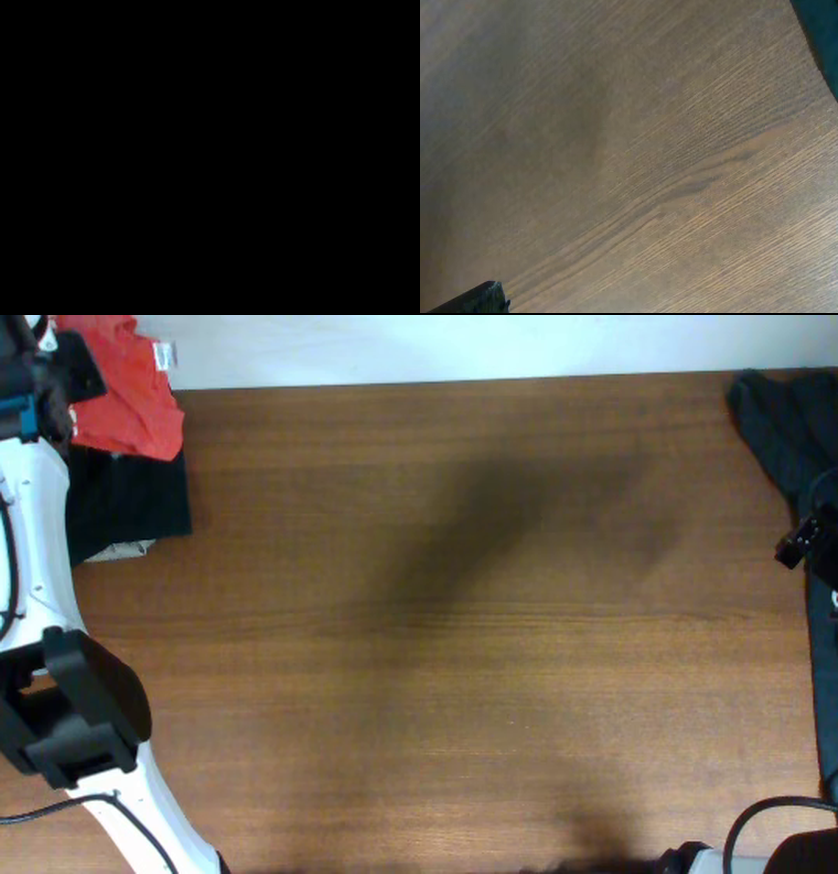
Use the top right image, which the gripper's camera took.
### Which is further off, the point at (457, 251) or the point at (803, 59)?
The point at (457, 251) is farther.

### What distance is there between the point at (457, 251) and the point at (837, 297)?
approx 38.9 centimeters

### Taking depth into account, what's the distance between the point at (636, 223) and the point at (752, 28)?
20.3 centimeters

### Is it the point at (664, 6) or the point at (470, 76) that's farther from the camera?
It would be the point at (470, 76).

